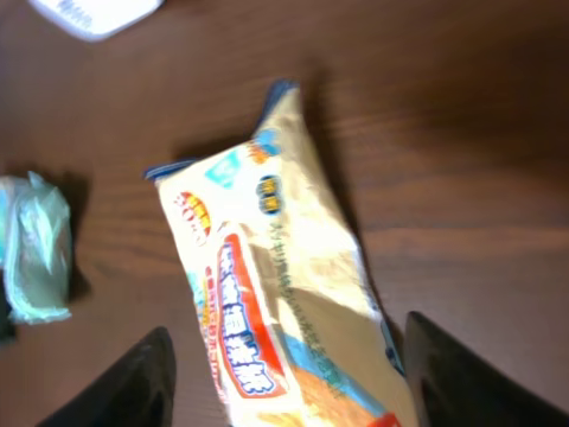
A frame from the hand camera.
Q: What is the true 3D distance from point (136,231) to point (280,43)?
1) 17.4 centimetres
2) 33.6 centimetres
3) 64.9 centimetres
A: 1)
Q: What is the true 3D distance from point (209,252) to point (366,405)?
1) 11.0 centimetres
2) 15.9 centimetres
A: 1)
Q: What is the true 3D distance from point (447,157) to point (293,299)?
1) 5.5 centimetres
2) 11.2 centimetres
A: 2)
Q: Of point (280,43) and point (293,299), which is a longer way from the camera?
1) point (280,43)
2) point (293,299)
A: 1)
Q: What's the z-distance of point (209,252) from the camera?
1) 21.3 centimetres
2) 39.7 centimetres
A: 1)
Q: I want to know how far point (366,405) is from the camera.
1) 17.8 centimetres
2) 8.5 centimetres
A: 1)
